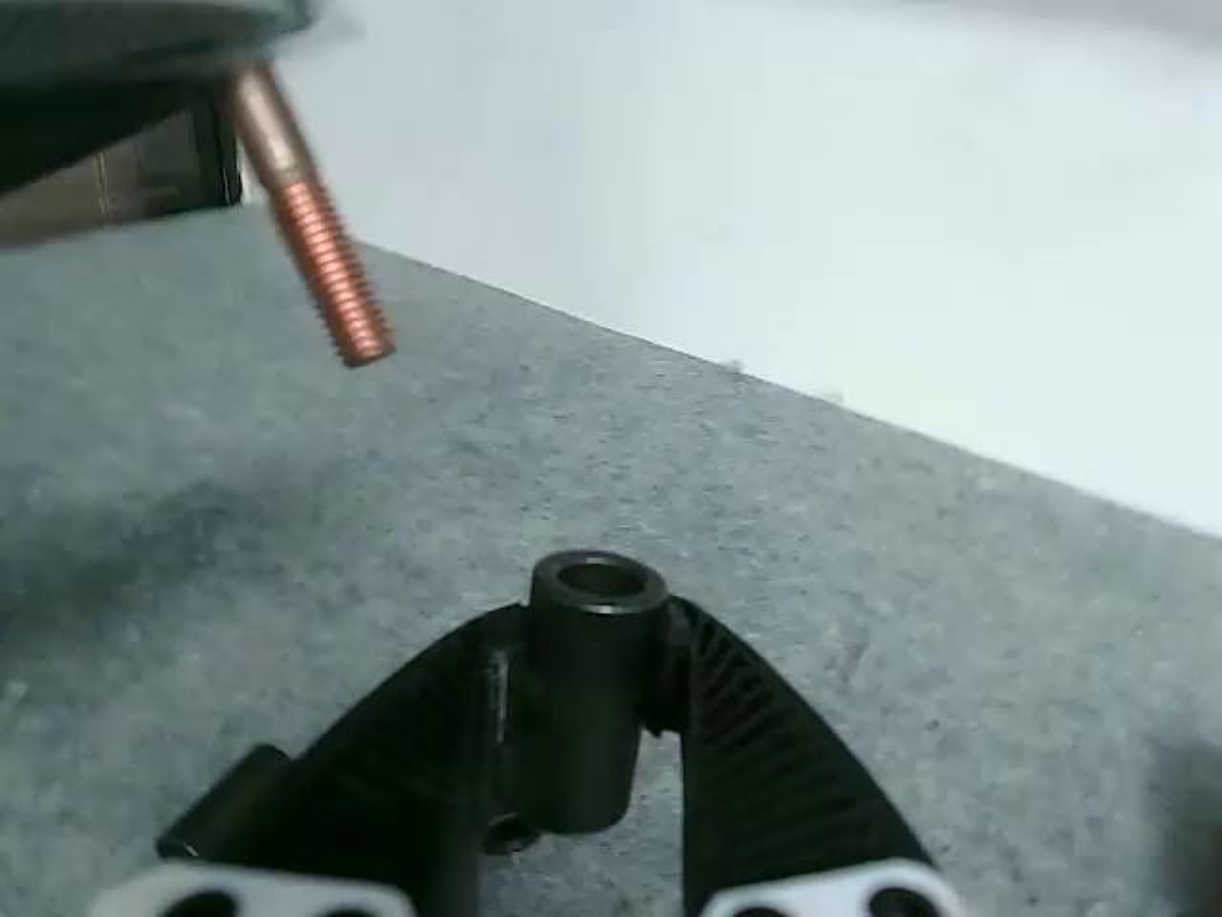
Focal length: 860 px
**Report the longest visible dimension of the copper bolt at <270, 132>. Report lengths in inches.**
1.8

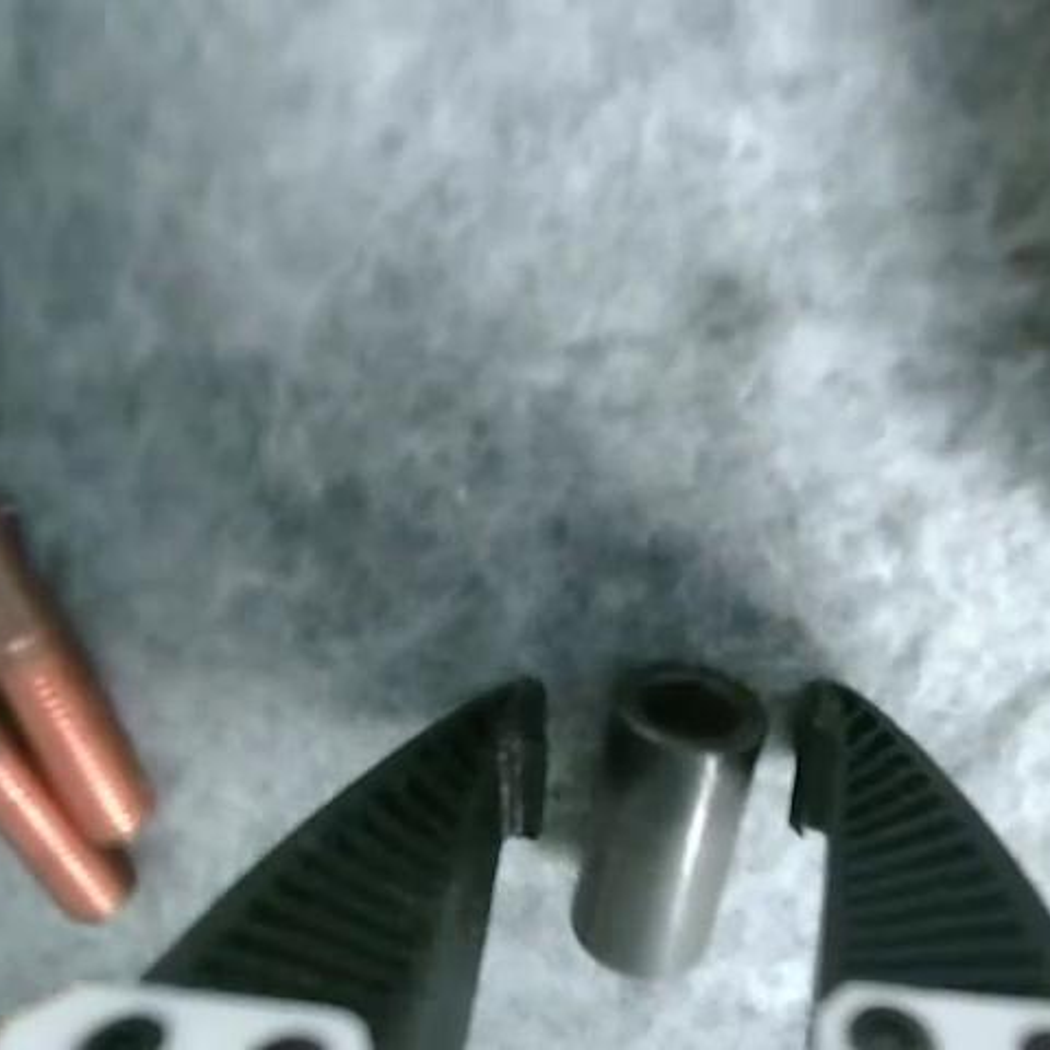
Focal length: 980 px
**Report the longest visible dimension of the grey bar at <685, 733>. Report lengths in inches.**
1.4

